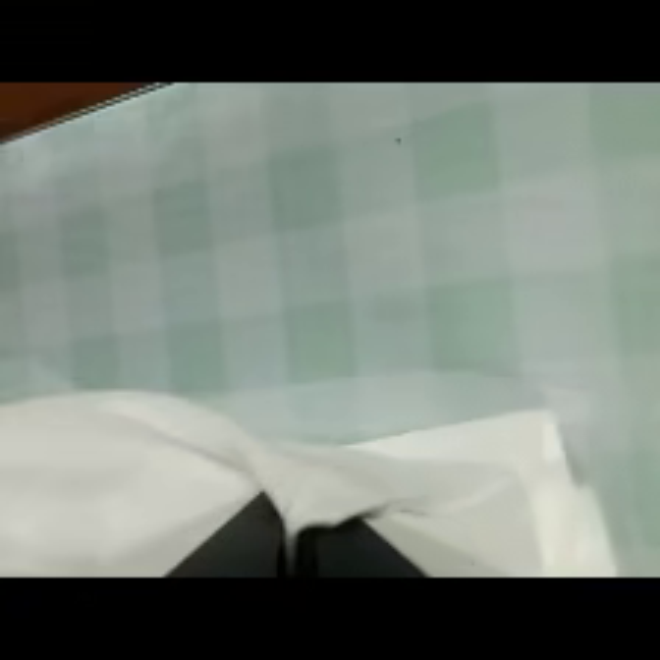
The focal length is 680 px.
Q: The surface at (629, 467) — depth?
(A) 288 mm
(B) 435 mm
A: A
Q: How far is the surface at (313, 290) away from the surface at (467, 384)?
(A) 29 mm
(B) 93 mm
(C) 52 mm
(D) 16 mm
A: B
Q: Is the surface at (467, 384) at a shallower depth than the surface at (81, 145)?
(A) Yes
(B) No
A: A
